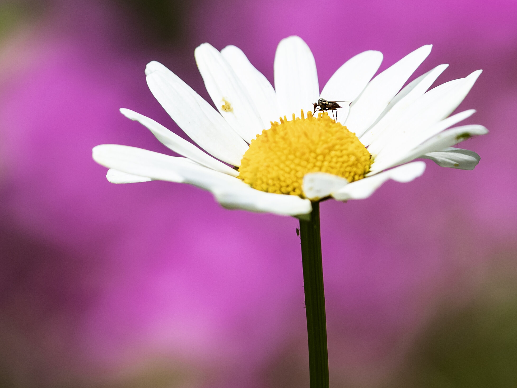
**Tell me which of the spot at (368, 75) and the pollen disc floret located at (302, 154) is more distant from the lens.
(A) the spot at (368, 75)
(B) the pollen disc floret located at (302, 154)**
(A) the spot at (368, 75)

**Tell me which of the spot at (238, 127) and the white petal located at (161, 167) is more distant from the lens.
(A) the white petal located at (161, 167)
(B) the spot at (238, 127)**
(B) the spot at (238, 127)

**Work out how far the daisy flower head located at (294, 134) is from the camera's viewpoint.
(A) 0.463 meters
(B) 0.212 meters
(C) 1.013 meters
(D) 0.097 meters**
(D) 0.097 meters

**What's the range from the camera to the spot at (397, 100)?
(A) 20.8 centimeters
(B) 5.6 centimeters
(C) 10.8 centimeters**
(C) 10.8 centimeters

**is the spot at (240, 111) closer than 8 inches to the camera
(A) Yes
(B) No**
(A) Yes

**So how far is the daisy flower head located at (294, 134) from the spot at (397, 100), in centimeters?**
1.9 centimeters

